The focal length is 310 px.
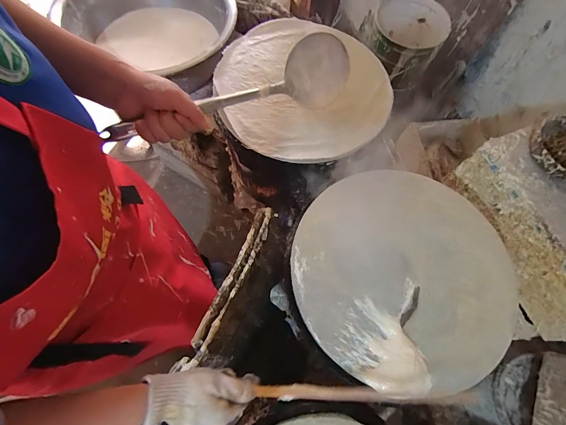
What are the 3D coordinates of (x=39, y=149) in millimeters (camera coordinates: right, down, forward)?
(-187, -49, 239)

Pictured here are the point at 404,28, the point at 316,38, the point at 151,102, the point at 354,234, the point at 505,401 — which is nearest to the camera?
the point at 151,102

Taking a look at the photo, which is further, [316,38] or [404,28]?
[404,28]

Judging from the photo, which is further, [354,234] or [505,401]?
[505,401]

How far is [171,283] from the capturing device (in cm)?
55.9

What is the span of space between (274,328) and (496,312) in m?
0.84

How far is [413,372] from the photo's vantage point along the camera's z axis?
45.5cm

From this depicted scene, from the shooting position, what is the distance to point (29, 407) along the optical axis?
32.3cm

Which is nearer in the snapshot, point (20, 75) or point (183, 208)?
point (20, 75)

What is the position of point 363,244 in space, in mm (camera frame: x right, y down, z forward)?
(141, 55, 541)

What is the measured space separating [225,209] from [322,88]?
1.12m

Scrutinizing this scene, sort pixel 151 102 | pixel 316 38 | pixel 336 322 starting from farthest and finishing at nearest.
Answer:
1. pixel 336 322
2. pixel 316 38
3. pixel 151 102

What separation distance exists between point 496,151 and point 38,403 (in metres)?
0.86

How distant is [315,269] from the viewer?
1.726 feet

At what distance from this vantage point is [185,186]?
1547 mm

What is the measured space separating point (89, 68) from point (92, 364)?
49.2cm

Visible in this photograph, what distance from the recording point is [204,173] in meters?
1.31

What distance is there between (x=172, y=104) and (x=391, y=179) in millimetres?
419

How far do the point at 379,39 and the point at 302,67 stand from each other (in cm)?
105.0

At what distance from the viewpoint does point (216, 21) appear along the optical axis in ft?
3.48

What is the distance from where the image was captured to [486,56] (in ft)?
4.35

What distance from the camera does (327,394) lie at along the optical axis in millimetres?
429

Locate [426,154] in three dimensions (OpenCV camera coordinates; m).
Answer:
(0.668, -0.269, 1.440)
